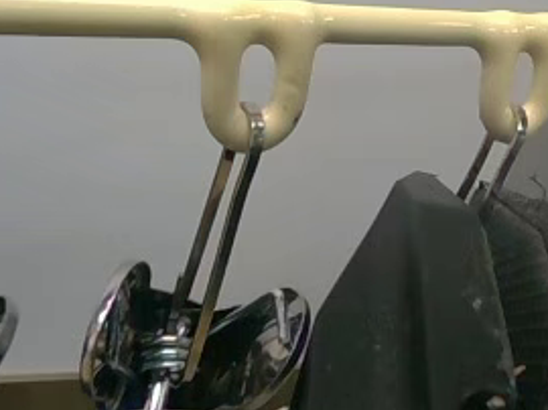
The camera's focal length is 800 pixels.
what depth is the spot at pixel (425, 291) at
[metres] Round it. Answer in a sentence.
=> As far as I can tell, the spot at pixel (425, 291) is 0.07 meters from the camera.
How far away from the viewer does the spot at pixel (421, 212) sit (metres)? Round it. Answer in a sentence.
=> Along the camera's viewing axis, the spot at pixel (421, 212) is 0.08 meters out.
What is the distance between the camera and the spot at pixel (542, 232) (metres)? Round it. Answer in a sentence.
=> Relative to the camera, the spot at pixel (542, 232) sits at a depth of 0.08 meters.
